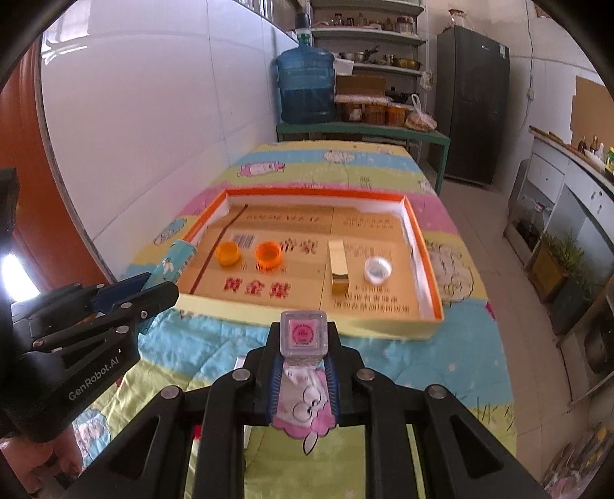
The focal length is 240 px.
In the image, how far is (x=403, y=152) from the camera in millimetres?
616

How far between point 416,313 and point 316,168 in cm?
40.2

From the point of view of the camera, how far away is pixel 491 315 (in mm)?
204

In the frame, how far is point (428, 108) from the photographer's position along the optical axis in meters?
1.545

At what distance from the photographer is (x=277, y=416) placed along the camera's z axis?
0.158 metres

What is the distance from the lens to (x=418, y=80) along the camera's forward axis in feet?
4.551

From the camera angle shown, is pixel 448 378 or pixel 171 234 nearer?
pixel 448 378

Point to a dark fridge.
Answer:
[472, 104]

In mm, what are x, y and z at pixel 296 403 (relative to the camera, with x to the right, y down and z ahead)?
(-7, 108, 165)

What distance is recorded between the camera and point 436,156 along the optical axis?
180.1 cm

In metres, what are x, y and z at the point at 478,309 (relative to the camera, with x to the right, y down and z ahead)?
(0.198, 0.047, 0.211)

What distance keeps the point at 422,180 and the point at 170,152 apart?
1.742 feet

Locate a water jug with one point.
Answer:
(306,86)

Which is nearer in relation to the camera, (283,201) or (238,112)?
(283,201)

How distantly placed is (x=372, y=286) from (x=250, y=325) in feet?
0.435

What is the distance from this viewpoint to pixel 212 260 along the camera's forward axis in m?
0.284

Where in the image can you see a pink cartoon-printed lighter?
(303, 338)

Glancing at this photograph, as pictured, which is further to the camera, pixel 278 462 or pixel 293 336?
pixel 278 462

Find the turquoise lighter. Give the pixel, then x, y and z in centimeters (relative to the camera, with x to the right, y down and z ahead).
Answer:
[175,263], at (-9.9, -0.4, 16.1)

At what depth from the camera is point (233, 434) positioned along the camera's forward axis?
51 millimetres

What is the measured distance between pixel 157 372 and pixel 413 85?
2534 mm

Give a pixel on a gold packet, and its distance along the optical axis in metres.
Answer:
[339, 265], 0.244 metres

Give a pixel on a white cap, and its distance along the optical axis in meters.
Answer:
(378, 269), 0.249 meters
